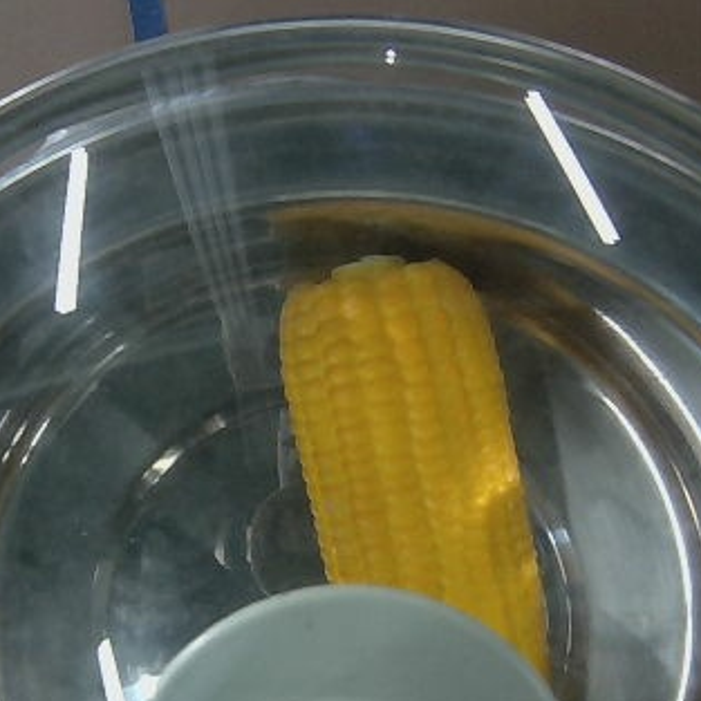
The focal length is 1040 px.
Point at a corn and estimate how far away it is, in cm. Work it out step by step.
Position in the image: (393, 379)
Edge pixels: (309, 493), (514, 454)
Span in the image = √((514 - 309)² + (493 - 454)²) = 209 px
Physical span ≈ 4.7 cm
Distance from the camera = focal length × physical span / span in the image = 1040 × 4.7 / 209 = 23.4 cm
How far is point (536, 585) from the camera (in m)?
0.237
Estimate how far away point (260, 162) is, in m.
0.213
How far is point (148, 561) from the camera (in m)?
0.291
